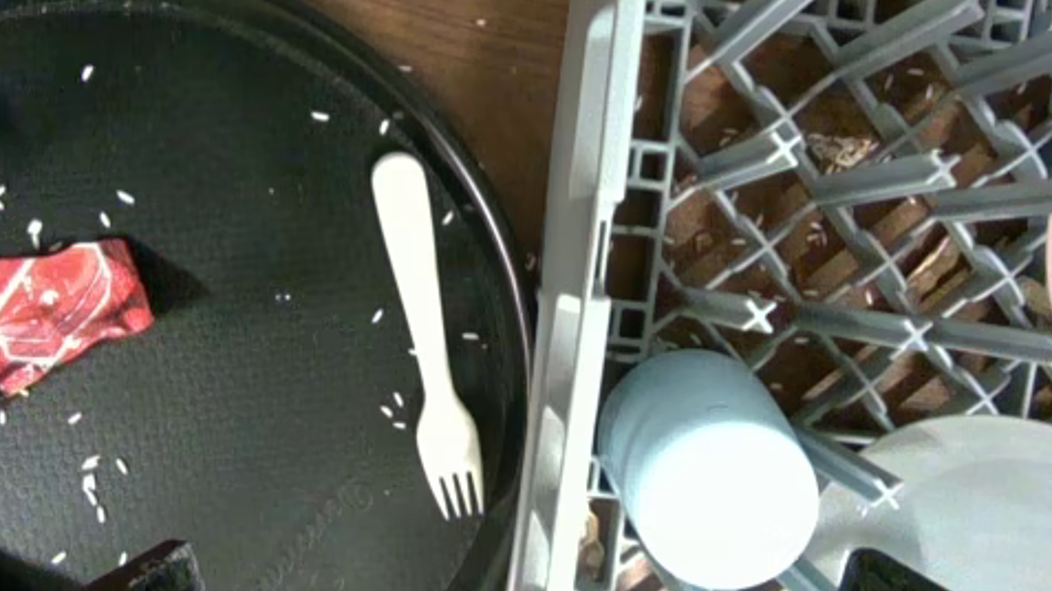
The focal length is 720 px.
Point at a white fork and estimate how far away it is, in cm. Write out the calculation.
Position in the image: (451, 450)
Endpoints: (397, 152), (461, 517)
Apparent size = sqrt((461 - 397)^2 + (517 - 152)^2) = 371 px
Real size ≈ 16.3 cm
Distance = focal length * real size / apparent size = 720 * 16.3 / 371 = 31.6 cm
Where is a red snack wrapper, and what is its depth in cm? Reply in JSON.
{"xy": [18, 314], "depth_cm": 29.8}
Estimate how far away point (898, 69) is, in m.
0.315
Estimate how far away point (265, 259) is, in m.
0.308
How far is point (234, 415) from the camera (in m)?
0.314
